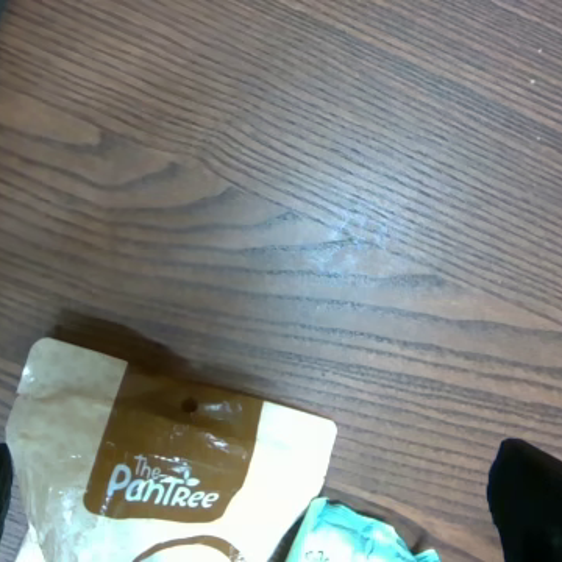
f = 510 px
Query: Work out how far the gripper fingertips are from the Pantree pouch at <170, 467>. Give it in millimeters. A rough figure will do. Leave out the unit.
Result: 145
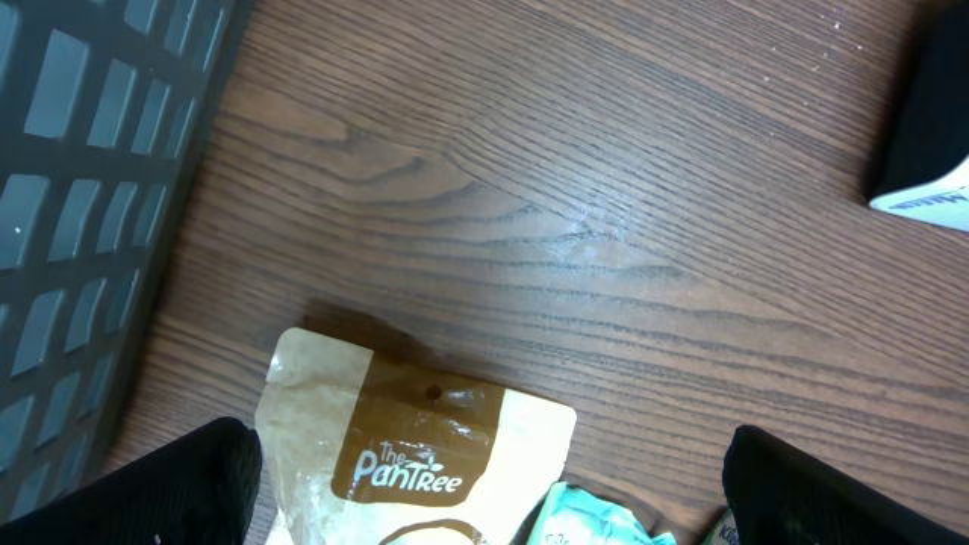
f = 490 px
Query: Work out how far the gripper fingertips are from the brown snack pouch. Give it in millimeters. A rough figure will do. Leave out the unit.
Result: 145
